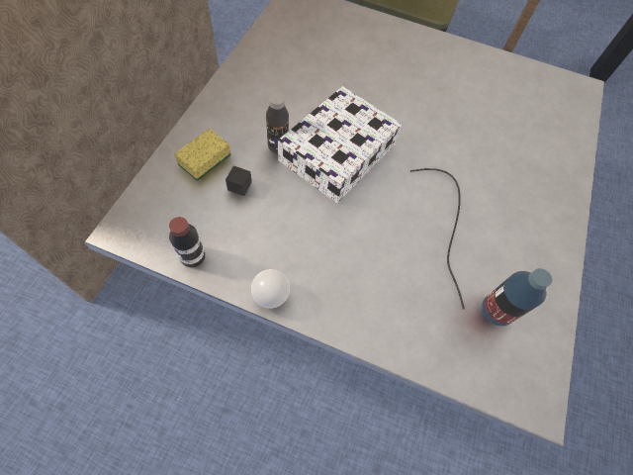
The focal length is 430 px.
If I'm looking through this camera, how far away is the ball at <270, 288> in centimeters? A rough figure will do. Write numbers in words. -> Seventy centimetres
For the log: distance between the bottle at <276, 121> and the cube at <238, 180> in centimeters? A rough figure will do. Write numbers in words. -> Fourteen centimetres
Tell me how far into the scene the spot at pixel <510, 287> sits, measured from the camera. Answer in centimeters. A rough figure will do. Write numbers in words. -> Sixty-eight centimetres
